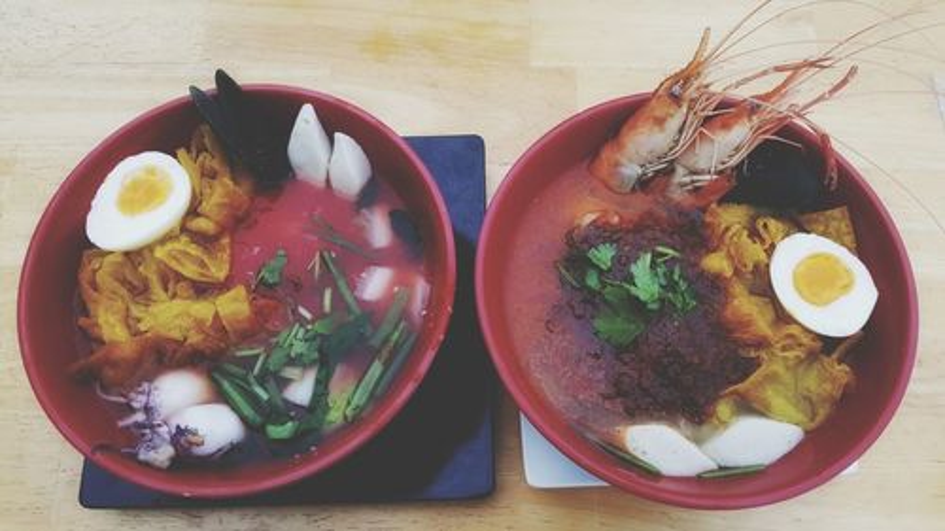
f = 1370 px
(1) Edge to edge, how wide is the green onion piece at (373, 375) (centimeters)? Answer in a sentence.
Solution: For the green onion piece at (373, 375), the width is 0.7 centimeters.
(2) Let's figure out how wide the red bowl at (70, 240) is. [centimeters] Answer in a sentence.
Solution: The width across the red bowl at (70, 240) works out to 21.1 centimeters.
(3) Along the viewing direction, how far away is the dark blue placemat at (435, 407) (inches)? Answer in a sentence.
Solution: From the lens, the dark blue placemat at (435, 407) is about 26.5 inches away.
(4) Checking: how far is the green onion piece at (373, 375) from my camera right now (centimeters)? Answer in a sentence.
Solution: Seen from the camera, the green onion piece at (373, 375) lies at a depth of 65.8 centimeters.
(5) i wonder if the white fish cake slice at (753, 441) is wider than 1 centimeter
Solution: Yes
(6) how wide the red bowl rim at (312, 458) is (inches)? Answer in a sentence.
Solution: Width-wise, the red bowl rim at (312, 458) comes in at 7.6 inches.
